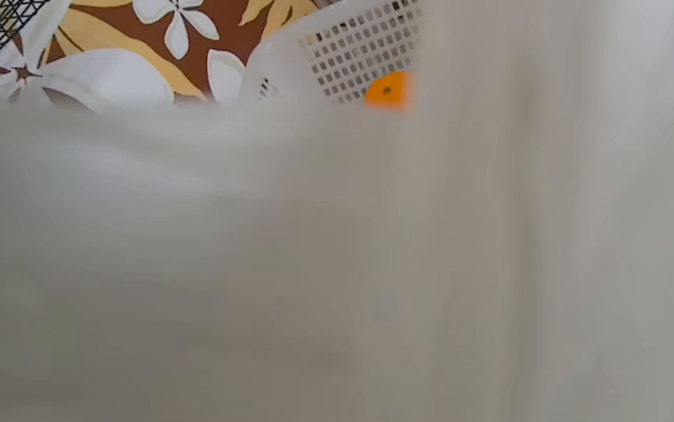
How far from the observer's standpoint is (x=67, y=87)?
0.577 meters

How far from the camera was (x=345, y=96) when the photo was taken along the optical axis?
0.648 m

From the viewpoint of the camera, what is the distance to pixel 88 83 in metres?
0.590

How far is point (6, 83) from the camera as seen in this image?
540 millimetres

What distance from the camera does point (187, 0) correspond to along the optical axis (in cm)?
67.1
